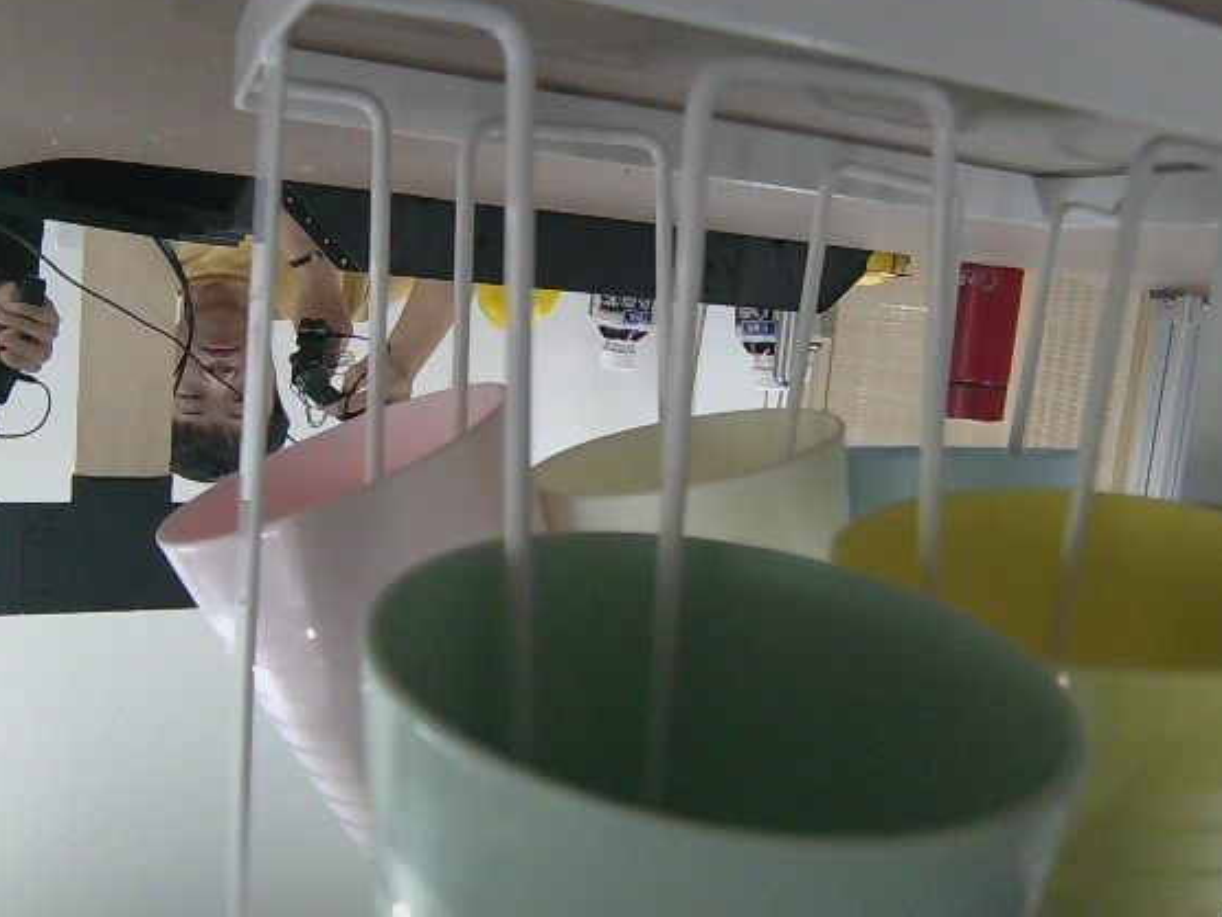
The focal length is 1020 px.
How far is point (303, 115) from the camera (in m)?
0.21
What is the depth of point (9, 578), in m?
1.07
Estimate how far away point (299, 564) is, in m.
0.17
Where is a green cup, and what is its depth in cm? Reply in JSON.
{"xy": [718, 744], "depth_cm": 14.5}
